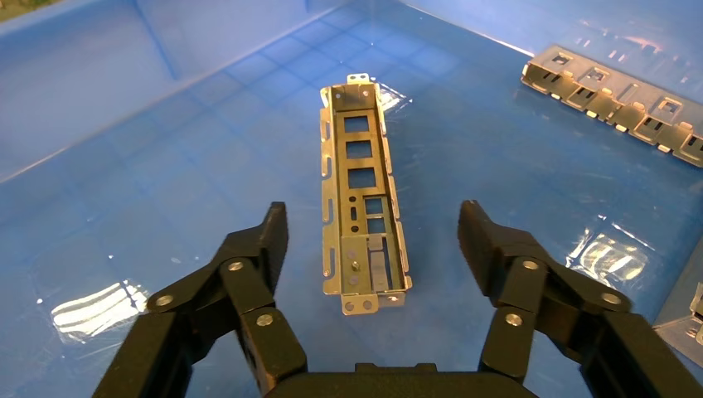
Please identify which of the point at x=105, y=293 and the point at x=198, y=80 is nearest the camera.
the point at x=105, y=293
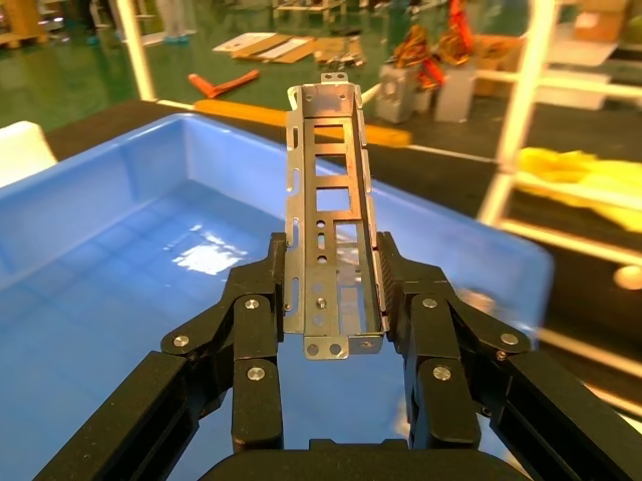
Please identify which of the point at x=577, y=397 and the bin at x=30, y=260 is nearest the camera.
the point at x=577, y=397
